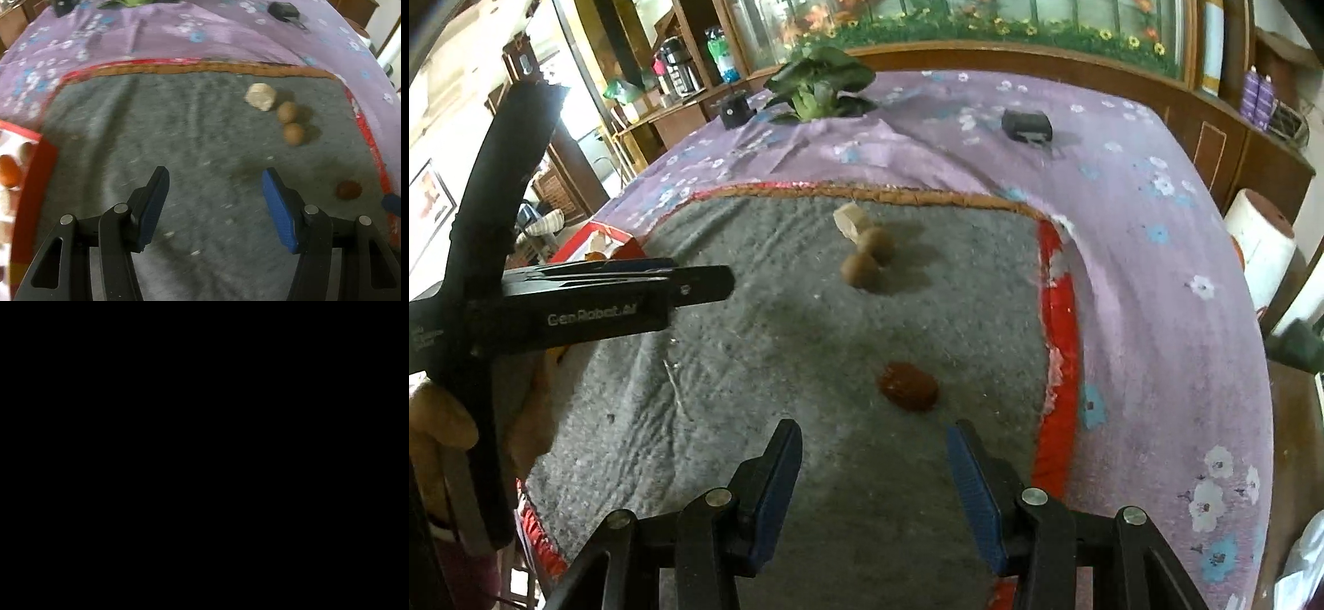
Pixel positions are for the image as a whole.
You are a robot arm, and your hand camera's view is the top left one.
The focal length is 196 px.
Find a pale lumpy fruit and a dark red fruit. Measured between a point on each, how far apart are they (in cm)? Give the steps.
Pale lumpy fruit: pixel (260, 97), depth ≈ 18.2 cm
Dark red fruit: pixel (348, 189), depth ≈ 14.1 cm
Difference across the image ≈ 11.6 cm
Depth difference = 18.2 - 14.1 = 4.1 cm
Straight-line distance = sqrt(difference across the image^2 + depth difference^2) = sqrt(11.6^2 + 4.1^2) = 12.3 cm
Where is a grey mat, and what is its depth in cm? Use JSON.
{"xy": [186, 140], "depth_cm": 16.9}
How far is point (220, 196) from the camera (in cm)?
14.7
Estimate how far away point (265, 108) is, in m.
0.190
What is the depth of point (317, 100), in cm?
20.5
